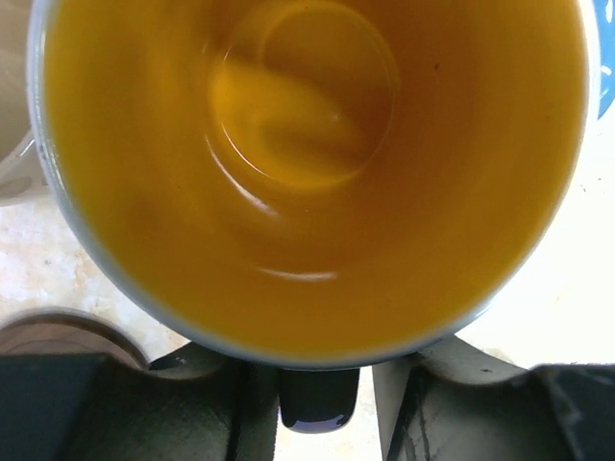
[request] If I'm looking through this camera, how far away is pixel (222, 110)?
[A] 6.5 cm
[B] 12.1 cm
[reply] B
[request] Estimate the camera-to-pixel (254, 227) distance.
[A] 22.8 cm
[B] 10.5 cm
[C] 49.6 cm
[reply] B
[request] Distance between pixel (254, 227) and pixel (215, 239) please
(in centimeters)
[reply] 1.5 cm.
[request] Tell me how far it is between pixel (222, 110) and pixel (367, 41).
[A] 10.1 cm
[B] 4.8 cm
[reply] B
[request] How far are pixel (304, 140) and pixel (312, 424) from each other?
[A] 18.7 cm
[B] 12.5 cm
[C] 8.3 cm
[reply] C
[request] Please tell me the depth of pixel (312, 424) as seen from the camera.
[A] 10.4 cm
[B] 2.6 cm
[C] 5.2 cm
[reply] A
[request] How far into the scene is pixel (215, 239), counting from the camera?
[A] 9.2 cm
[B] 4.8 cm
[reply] A
